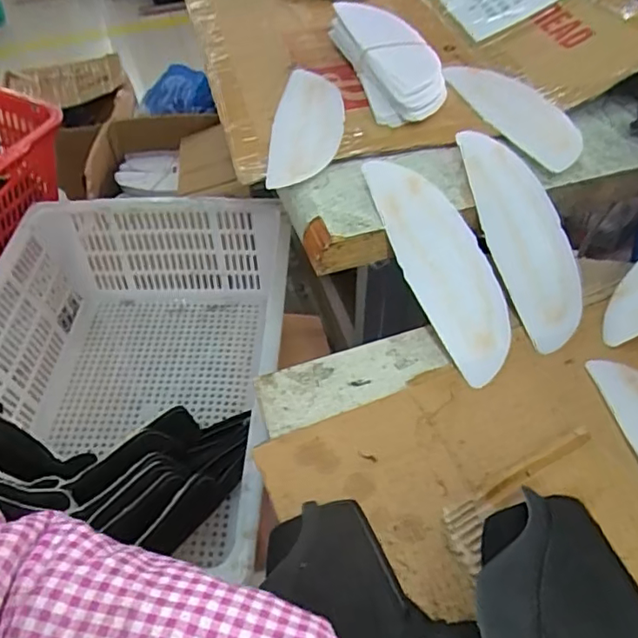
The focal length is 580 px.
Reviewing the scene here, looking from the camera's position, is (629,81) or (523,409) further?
(629,81)

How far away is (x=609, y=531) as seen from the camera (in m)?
0.366

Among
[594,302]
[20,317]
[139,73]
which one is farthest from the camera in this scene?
[139,73]

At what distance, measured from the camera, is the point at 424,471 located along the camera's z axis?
0.410 meters

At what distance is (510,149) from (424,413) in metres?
0.277

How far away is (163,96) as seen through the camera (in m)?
1.949

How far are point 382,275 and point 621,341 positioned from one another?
0.437 m

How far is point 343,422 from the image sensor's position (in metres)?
0.441

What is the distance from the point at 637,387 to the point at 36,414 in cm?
75.1

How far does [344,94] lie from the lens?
64.8cm

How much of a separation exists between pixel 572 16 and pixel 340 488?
59.7 cm

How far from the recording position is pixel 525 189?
524 mm

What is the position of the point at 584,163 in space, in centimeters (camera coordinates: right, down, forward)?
(25.2, -14.7, 54.6)

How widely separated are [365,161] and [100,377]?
21.93 inches

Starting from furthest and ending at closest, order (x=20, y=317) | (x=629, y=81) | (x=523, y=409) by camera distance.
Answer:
(x=20, y=317), (x=629, y=81), (x=523, y=409)

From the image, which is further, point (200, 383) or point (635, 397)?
point (200, 383)

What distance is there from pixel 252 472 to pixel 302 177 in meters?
0.301

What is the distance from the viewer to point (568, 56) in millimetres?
621

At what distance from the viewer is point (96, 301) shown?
39.05 inches

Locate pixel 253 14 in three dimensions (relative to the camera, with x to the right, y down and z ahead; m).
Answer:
(-0.087, -0.406, 0.768)

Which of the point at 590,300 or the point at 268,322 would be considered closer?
the point at 590,300

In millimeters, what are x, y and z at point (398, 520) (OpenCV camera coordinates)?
(54, 136, 388)

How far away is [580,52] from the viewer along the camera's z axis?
0.622m
